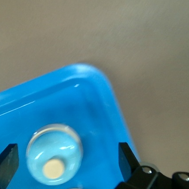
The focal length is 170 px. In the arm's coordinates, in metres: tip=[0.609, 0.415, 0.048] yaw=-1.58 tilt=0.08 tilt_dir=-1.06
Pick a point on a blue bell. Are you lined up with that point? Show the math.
Blue bell: pixel (54, 155)
Where the gripper would land: (67, 139)
Error right in the picture ≈ -0.014 m
Error up in the picture ≈ -0.012 m
Picture right, in the arm's axes = (cos(yaw), sin(yaw)) = (cos(-1.58), sin(-1.58)) = (-0.009, -1.000)
Picture up, in the arm's axes = (-sin(yaw), cos(yaw)) = (1.000, -0.009)
Move = error right × picture right + error up × picture up = -0.014 × (-0.009, -1.000) + (-0.012) × (1.000, -0.009) = (-0.012, 0.014) m
New position = tip + move = (0.609, 0.415) + (-0.012, 0.014) = (0.597, 0.429) m
Length of the move = √((-0.012)² + 0.014²) = 0.018 m
Lined up (within 0.02 m)? 0.018 < 0.02, so yes
